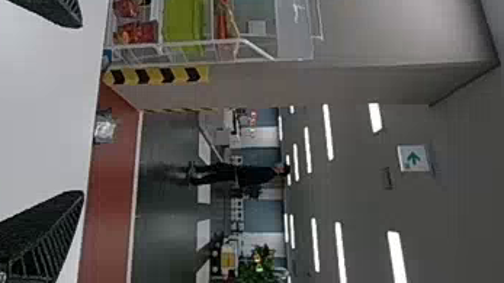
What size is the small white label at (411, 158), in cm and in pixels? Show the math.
Real size ≈ 23.5 cm
Edge pixels: (400, 159), (427, 157)
Size in the image = √((427 − 400)² + (159 − 157)²) = 27 px
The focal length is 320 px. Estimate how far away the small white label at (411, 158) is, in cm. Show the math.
Depth = focal length × real size ÷ size in the image = 320 × 23.5 ÷ 27 = 278.5 cm
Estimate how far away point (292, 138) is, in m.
10.495
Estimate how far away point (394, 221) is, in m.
3.680
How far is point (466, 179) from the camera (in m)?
2.426
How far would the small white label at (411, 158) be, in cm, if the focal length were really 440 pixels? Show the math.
Depth = focal length × real size ÷ size in the image = 440 × 23.5 ÷ 27 = 383.0 cm
